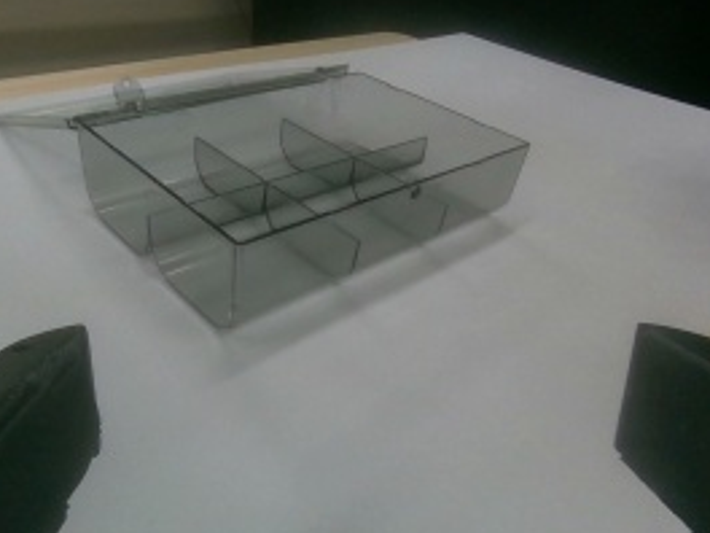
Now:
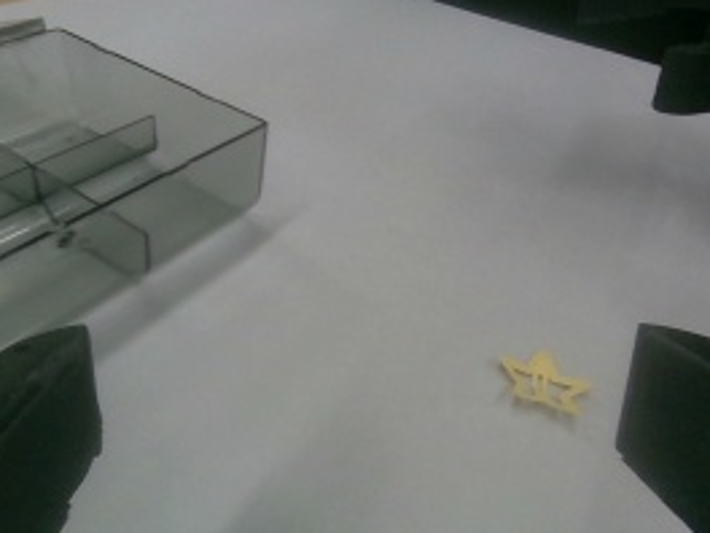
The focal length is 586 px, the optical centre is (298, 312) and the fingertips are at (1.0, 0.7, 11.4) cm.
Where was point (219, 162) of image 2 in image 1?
[477, 172]
